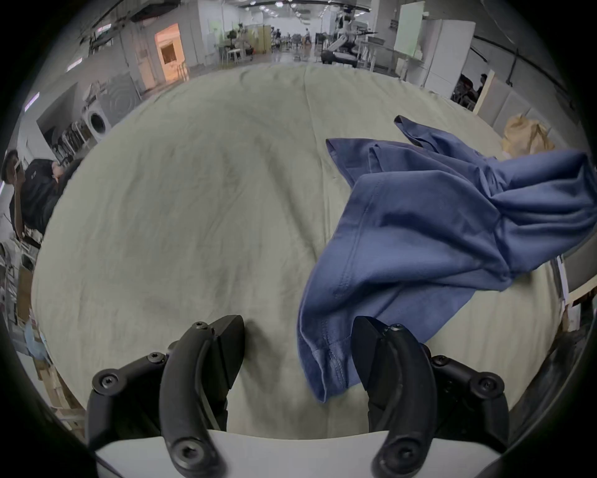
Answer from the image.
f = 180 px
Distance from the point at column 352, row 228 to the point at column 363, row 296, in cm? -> about 5.7 centimeters
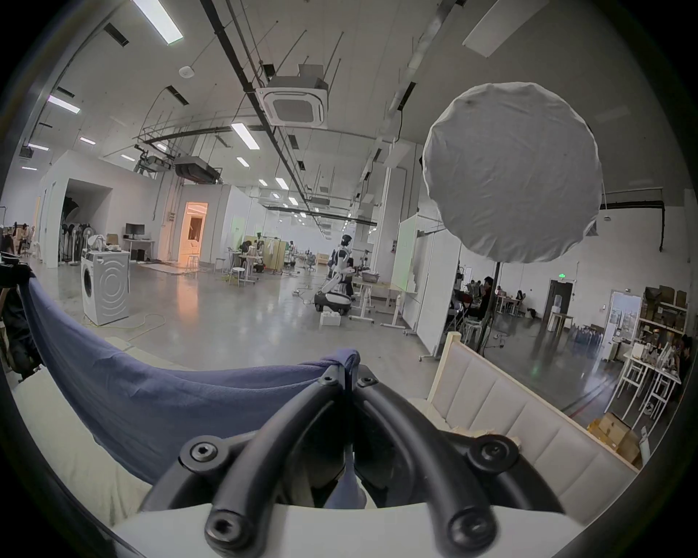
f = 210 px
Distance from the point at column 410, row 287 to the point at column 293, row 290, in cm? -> about 301.0 centimeters
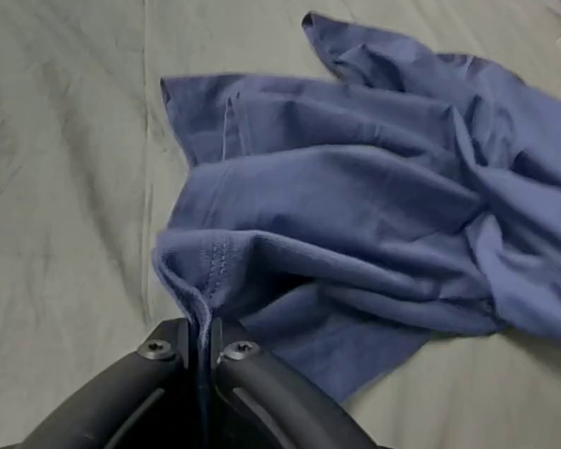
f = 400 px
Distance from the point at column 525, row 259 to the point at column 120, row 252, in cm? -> about 23.9 centimeters
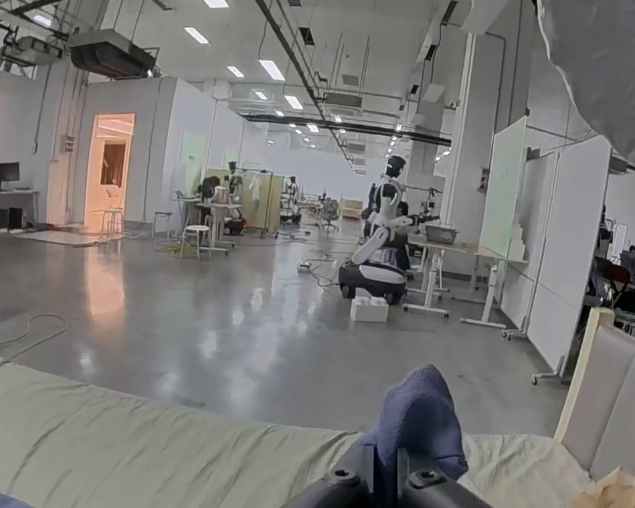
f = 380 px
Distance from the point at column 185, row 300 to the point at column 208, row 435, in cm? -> about 286.3 centimeters
